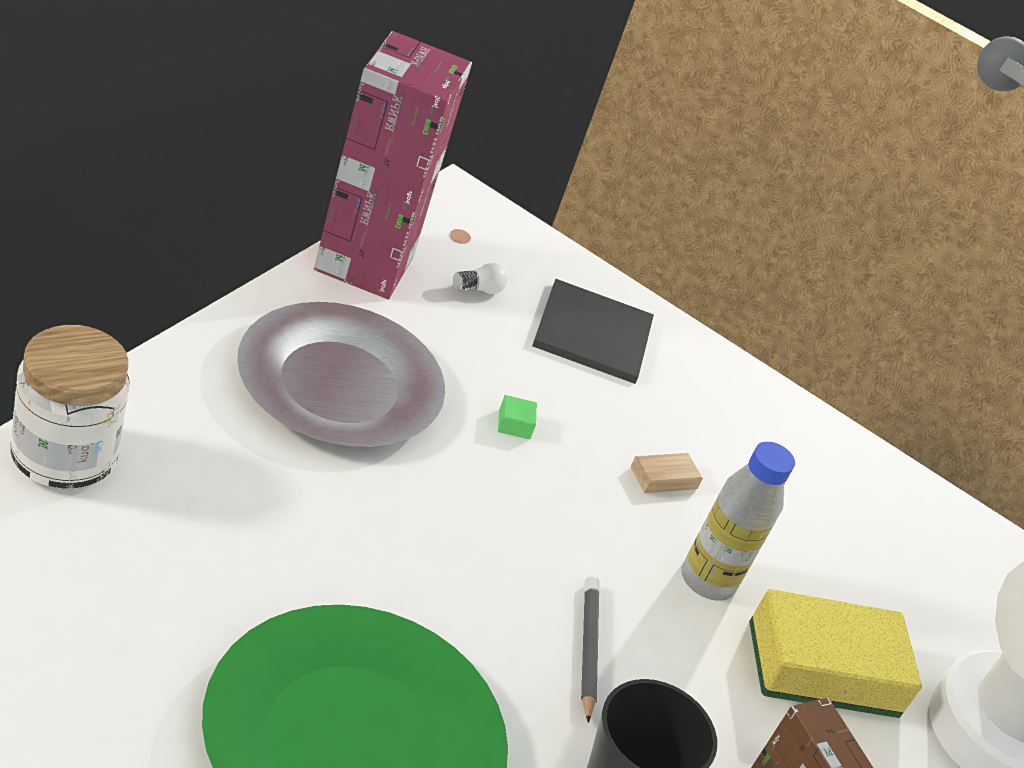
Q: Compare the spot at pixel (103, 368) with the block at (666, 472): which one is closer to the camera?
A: the spot at pixel (103, 368)
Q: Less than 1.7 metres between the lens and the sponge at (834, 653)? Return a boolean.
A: true
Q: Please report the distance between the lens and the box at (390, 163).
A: 1.24 metres
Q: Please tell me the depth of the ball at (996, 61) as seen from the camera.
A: 1.15 metres
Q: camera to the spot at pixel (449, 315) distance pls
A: 1.33 metres
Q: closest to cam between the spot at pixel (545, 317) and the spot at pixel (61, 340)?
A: the spot at pixel (61, 340)
